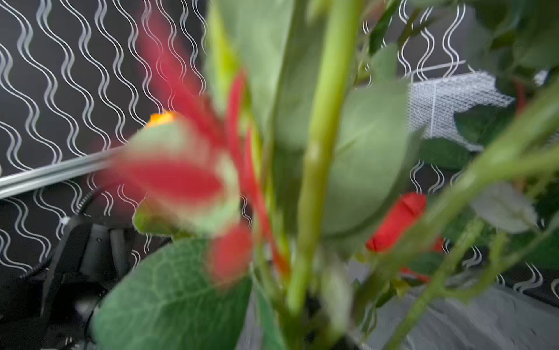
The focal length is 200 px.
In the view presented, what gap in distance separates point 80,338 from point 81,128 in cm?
36.5

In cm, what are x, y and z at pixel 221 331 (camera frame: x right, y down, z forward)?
(-1.5, 4.7, 6.1)

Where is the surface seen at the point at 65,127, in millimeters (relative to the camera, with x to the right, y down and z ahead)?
(-407, -79, 391)

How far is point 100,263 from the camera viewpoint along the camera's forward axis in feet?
0.733

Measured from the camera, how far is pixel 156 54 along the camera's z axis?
457 millimetres

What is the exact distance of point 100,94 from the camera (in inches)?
16.23

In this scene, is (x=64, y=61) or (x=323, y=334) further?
(x=64, y=61)

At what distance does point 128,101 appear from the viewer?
1.449ft

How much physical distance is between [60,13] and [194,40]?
0.790 ft

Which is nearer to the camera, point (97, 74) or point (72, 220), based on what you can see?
point (72, 220)

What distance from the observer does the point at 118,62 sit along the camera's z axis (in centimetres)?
42.0

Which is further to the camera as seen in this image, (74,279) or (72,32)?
(72,32)

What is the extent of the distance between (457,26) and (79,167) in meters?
0.787

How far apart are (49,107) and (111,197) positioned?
0.197 m

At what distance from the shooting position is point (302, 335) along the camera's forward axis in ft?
0.211

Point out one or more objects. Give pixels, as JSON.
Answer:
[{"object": "green stem", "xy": [318, 151]}]

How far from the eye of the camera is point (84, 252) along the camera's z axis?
22.1cm

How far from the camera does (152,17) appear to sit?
0.440m
